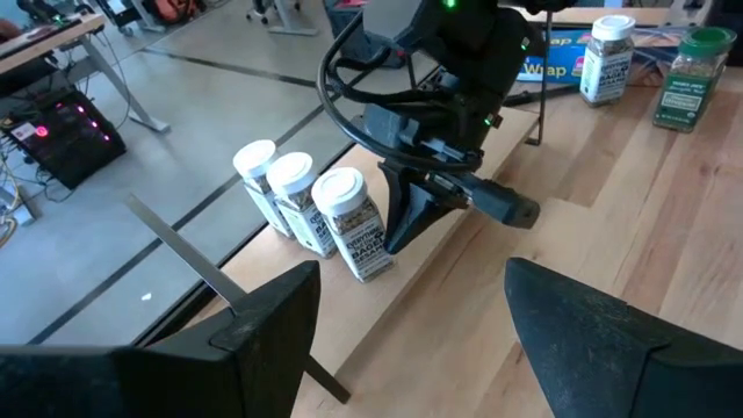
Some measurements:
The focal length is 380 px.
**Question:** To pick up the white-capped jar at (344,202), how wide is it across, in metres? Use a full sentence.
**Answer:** The span of the white-capped jar at (344,202) from edge to edge is 0.042 metres.

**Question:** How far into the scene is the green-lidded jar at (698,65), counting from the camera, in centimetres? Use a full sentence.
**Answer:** Looking through the camera, the green-lidded jar at (698,65) is about 40.1 centimetres away.

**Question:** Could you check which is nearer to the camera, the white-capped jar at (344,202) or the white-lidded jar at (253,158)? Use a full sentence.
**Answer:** Comparing how far the white-capped jar at (344,202) and the white-lidded jar at (253,158) are from the camera, the nearer is the white-capped jar.

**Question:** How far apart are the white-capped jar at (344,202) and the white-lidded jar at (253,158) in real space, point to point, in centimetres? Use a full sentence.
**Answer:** distance from the white-capped jar at (344,202) to the white-lidded jar at (253,158) is roughly 12.8 centimetres

